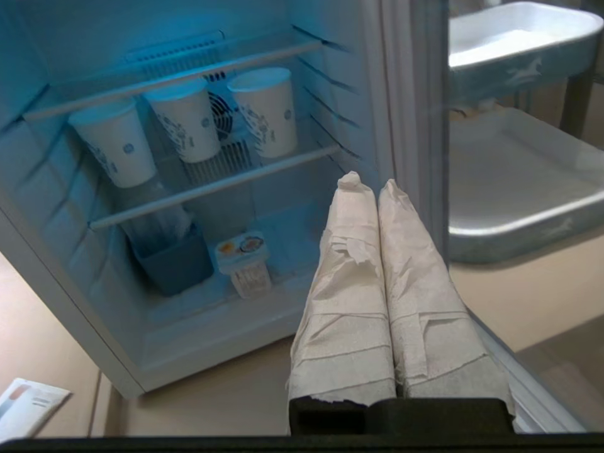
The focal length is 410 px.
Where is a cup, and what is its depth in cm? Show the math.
Pixel: (260, 89)
Opposite edges: (255, 70), (291, 152)
Size in the image = sqrt((291 - 255)**2 + (152 - 70)**2) = 90 px
Real size ~ 9.9 cm
Distance = focal length * real size / size in the image = 410 * 9.9 / 90 = 45.1 cm
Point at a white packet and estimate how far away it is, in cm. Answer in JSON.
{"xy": [14, 417], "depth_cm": 48.2}
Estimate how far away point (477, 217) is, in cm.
66.0
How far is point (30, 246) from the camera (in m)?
0.341
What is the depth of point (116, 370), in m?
0.440
